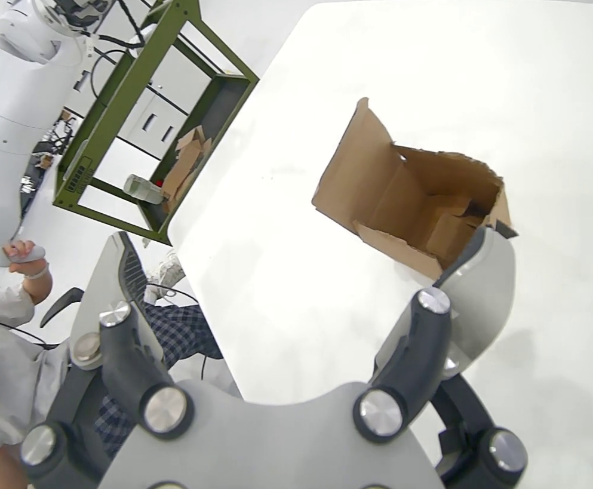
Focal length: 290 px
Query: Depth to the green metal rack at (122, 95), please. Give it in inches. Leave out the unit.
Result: 27
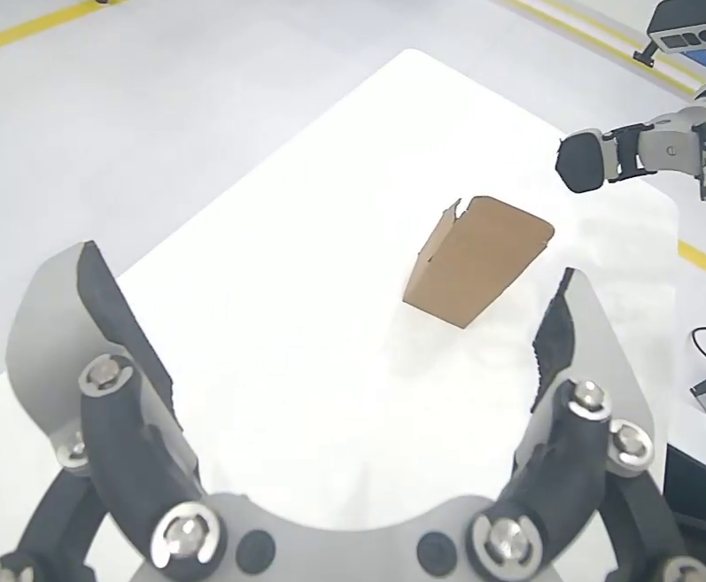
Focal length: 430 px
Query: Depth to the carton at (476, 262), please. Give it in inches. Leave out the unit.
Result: 16
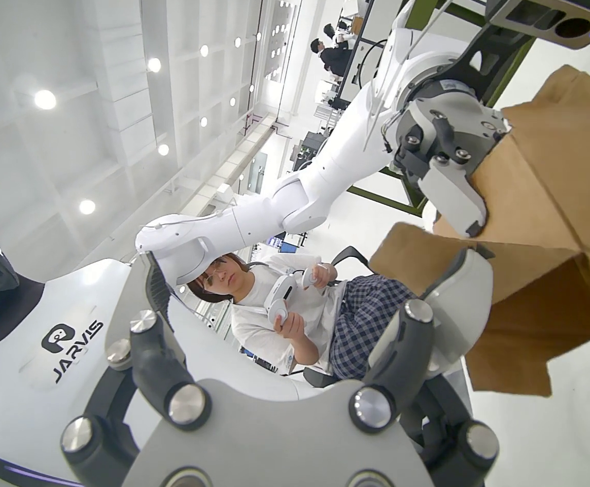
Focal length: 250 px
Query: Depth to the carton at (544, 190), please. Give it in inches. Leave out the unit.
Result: 4
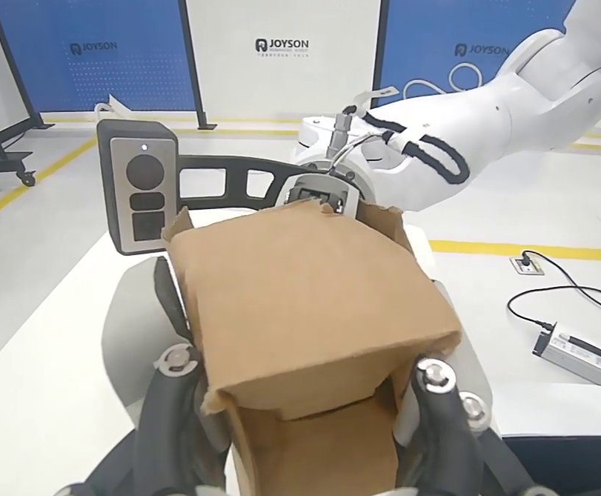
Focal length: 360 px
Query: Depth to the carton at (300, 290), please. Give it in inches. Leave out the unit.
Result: 4
